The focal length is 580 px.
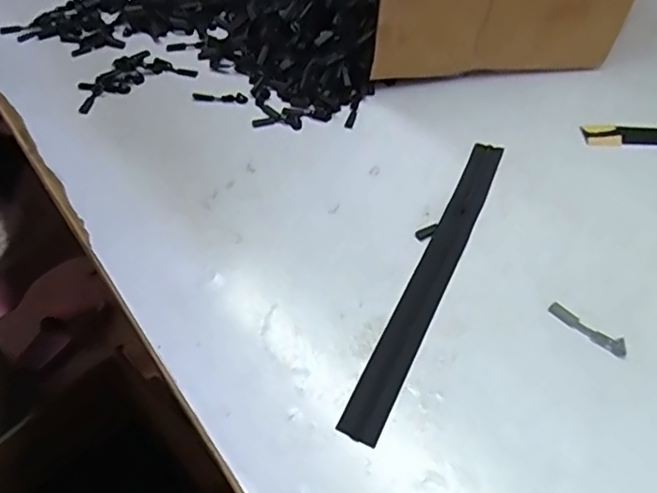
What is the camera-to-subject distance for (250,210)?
0.54m

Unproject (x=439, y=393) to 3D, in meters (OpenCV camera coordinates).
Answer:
(0.082, 0.109, 0.429)

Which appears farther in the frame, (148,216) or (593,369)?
(148,216)

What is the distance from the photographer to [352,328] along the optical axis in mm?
459

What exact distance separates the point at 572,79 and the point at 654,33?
0.16 m

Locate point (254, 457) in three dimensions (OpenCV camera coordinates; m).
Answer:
(-0.050, 0.143, 0.392)

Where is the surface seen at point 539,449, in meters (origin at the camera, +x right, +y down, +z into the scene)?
(0.147, 0.141, 0.402)

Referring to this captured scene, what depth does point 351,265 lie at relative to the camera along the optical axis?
0.50 meters

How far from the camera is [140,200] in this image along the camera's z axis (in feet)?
1.76

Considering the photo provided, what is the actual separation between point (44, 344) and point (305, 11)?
0.97m

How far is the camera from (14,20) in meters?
0.77

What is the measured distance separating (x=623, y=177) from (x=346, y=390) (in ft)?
1.21

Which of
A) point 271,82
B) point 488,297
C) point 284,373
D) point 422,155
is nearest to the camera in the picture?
point 284,373

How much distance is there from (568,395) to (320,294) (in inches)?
8.09

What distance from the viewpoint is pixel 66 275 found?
48.53 inches

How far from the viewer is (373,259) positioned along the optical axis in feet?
1.67

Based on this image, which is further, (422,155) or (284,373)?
(422,155)

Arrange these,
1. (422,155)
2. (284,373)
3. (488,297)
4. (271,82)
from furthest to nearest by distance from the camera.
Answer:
1. (271,82)
2. (422,155)
3. (488,297)
4. (284,373)

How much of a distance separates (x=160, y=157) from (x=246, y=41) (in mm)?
205

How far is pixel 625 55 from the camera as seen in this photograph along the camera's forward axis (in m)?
0.73

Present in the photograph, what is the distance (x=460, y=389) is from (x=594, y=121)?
15.01 inches

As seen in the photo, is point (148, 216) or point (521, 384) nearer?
point (521, 384)

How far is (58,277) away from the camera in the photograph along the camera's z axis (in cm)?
122.2
